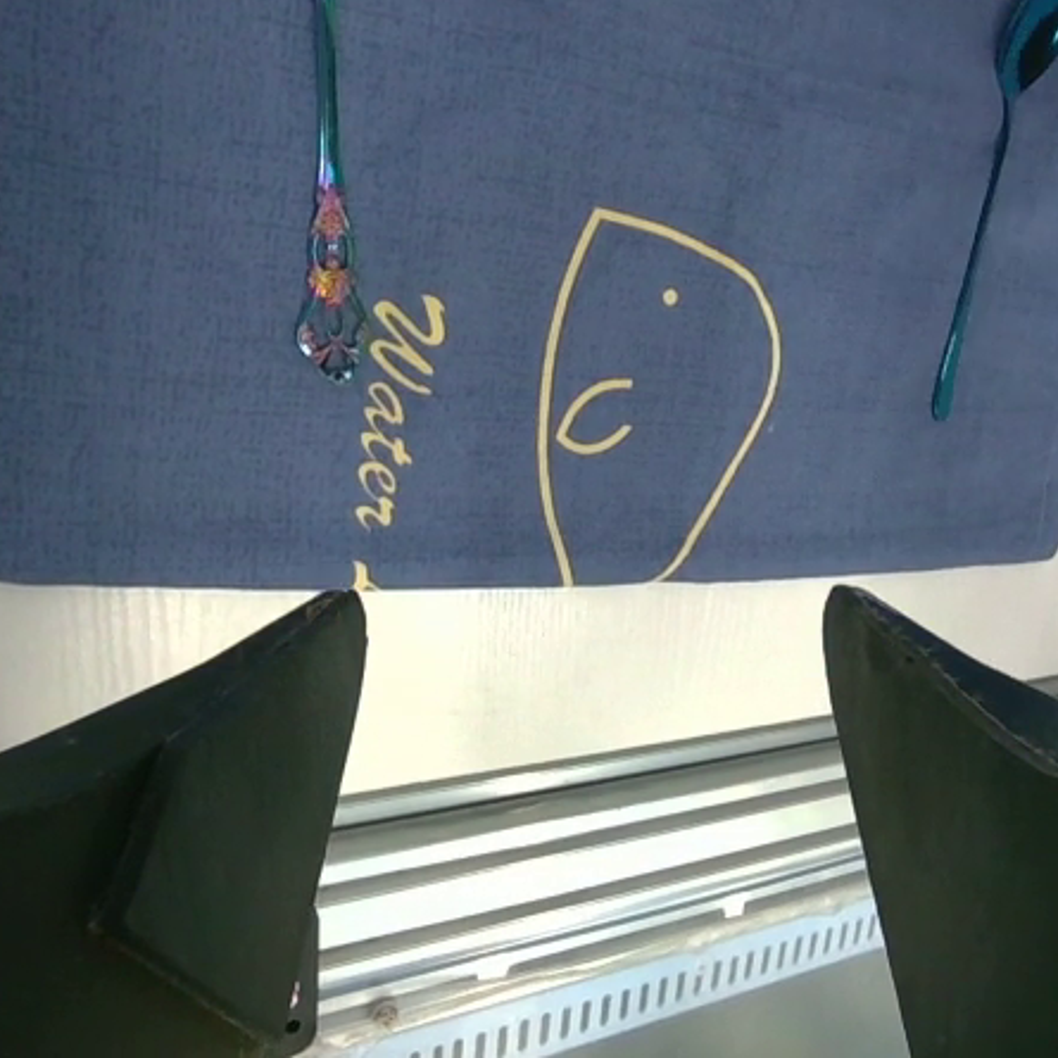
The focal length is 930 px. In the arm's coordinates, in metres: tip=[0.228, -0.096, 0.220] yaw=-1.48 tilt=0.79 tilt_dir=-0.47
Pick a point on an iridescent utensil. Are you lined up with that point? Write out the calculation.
Iridescent utensil: pixel (331, 322)
Where the gripper would land if it went straight down: (323, 432)
Offset right in the picture ≈ 0.005 m
Offset up in the picture ≈ 0.038 m
Picture right, in the arm's axes = (cos(yaw), sin(yaw)) = (cos(-1.48), sin(-1.48)) = (0.091, -0.996)
Picture up, in the arm's axes = (-sin(yaw), cos(yaw)) = (0.996, 0.091)
Move = offset right × picture right + offset up × picture up = 0.005 × (0.091, -0.996) + 0.038 × (0.996, 0.091) = (0.038, -0.002) m
Goal = tip + move = (0.228, -0.096) + (0.038, -0.002) = (0.266, -0.098) m
Distance to move = √(0.038² + (-0.002)²) = 0.038 m
Lined up (within 0.02 m)? 0.038 ≥ 0.02, so no
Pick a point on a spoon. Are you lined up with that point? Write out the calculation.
Spoon: pixel (1035, 36)
Where the gripper would land if it went straight down: (323, 432)
Offset right in the picture ≈ 0.326 m
Offset up in the picture ≈ 0.159 m
Picture right, in the arm's axes = (cos(yaw), sin(yaw)) = (cos(-1.48), sin(-1.48)) = (0.091, -0.996)
Picture up, in the arm's axes = (-sin(yaw), cos(yaw)) = (0.996, 0.091)
Move = offset right × picture right + offset up × picture up = 0.326 × (0.091, -0.996) + 0.159 × (0.996, 0.091) = (0.188, -0.310) m
Goal = tip + move = (0.228, -0.096) + (0.188, -0.310) = (0.416, -0.406) m
Distance to move = √(0.188² + (-0.310)²) = 0.363 m
Lined up (within 0.02 m)? 0.363 ≥ 0.02, so no
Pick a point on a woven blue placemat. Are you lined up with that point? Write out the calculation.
Woven blue placemat: pixel (671, 155)
Where the gripper would land if it went straight down: (323, 432)
Offset right in the picture ≈ 0.139 m
Offset up in the picture ≈ 0.099 m
Picture right, in the arm's axes = (cos(yaw), sin(yaw)) = (cos(-1.48), sin(-1.48)) = (0.091, -0.996)
Picture up, in the arm's axes = (-sin(yaw), cos(yaw)) = (0.996, 0.091)
Move = offset right × picture right + offset up × picture up = 0.139 × (0.091, -0.996) + 0.099 × (0.996, 0.091) = (0.111, -0.129) m
Goal = tip + move = (0.228, -0.096) + (0.111, -0.129) = (0.339, -0.225) m
Distance to move = √(0.111² + (-0.129)²) = 0.170 m
Lined up (within 0.02 m)? 0.170 ≥ 0.02, so no
